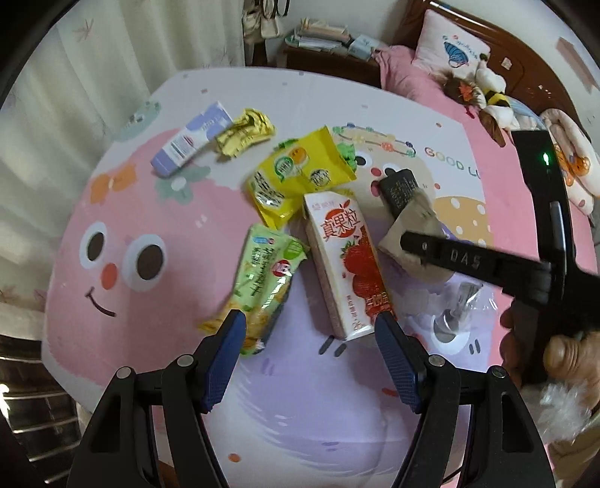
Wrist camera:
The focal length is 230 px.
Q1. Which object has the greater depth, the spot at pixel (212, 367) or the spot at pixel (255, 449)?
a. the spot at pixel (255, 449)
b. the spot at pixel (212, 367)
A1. a.

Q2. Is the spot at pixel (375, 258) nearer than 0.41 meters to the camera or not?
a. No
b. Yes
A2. b.

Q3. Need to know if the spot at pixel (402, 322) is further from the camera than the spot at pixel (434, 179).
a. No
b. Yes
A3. a.

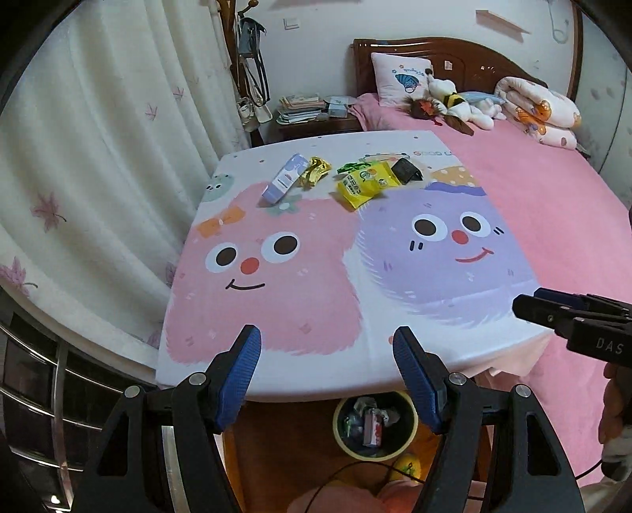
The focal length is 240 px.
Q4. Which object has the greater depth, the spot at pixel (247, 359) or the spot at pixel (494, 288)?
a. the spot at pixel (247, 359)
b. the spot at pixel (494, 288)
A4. b.

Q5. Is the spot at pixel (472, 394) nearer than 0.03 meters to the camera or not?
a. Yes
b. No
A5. b.

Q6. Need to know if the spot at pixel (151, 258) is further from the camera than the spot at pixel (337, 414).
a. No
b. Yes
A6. a.

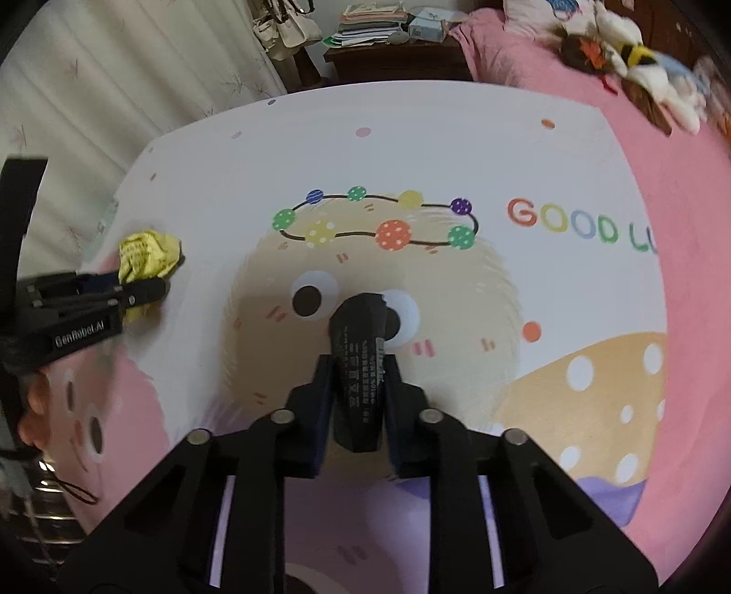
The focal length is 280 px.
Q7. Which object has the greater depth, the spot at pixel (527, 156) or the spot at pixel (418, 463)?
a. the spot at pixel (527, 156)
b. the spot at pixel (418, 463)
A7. a.

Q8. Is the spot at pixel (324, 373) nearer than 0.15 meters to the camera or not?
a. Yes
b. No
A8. a.

